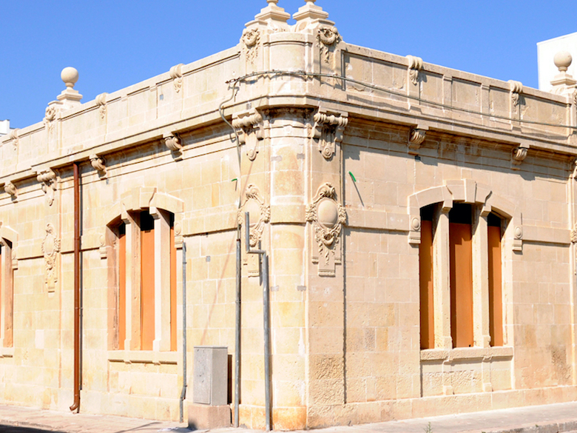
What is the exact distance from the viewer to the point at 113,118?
18.0 m

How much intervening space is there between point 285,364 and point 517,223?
5.80 meters

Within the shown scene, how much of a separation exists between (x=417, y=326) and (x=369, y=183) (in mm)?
2525

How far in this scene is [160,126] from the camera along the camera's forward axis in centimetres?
1626

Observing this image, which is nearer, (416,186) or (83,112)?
(416,186)

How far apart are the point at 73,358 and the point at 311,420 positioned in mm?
7009

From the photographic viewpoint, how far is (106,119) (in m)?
18.2

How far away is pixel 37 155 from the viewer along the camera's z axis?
20.6 metres

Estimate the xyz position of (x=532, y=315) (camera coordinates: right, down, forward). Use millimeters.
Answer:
(4596, 1871, 16930)

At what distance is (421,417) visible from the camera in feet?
48.4

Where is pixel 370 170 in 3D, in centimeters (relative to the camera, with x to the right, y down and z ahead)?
(133, -75, 1472)

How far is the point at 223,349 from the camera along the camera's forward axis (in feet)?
45.7

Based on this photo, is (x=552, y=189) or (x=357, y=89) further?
(x=552, y=189)

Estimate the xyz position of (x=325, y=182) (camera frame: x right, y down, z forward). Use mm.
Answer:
(565, -524, 13981)

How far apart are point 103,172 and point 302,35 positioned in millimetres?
6079

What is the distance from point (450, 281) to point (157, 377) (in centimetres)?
548

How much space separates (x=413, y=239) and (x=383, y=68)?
114 inches

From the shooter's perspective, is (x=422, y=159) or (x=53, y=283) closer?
(x=422, y=159)

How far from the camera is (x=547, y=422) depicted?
46.2 ft

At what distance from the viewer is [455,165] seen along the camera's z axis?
16058 millimetres

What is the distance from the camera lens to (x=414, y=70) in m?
15.3
